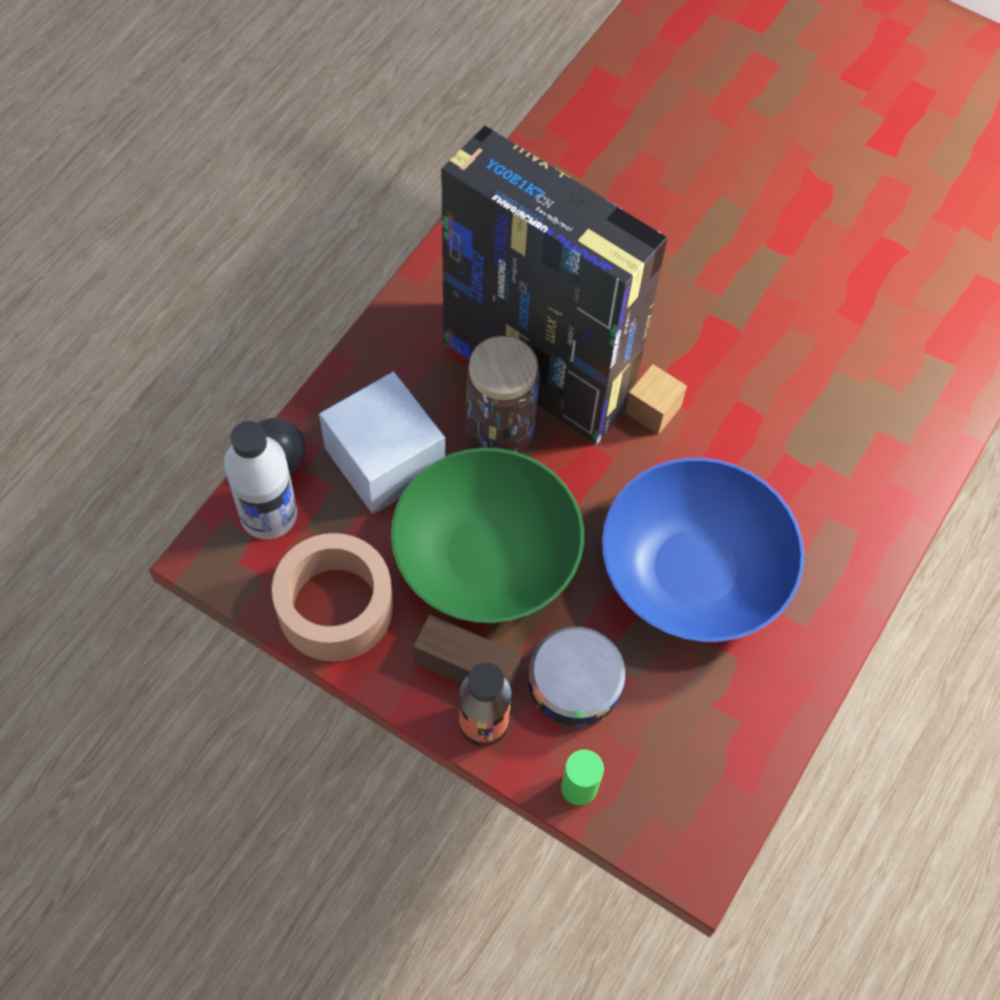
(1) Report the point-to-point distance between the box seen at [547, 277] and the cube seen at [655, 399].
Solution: 0.21 metres
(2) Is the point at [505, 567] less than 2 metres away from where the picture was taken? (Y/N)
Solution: Y
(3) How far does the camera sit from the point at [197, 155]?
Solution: 2.68 metres
